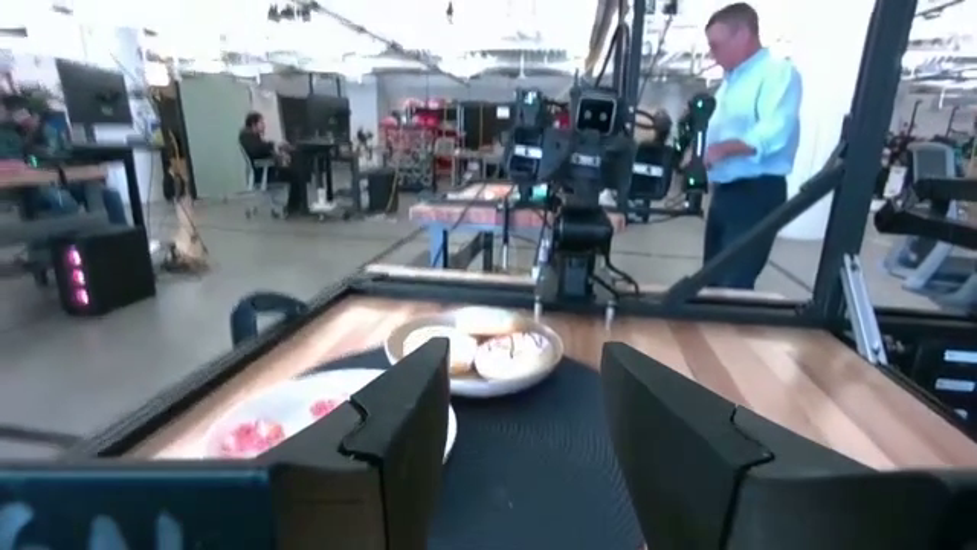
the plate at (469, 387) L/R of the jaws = left
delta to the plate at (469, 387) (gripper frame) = left 33 mm; down 202 mm; forward 312 mm
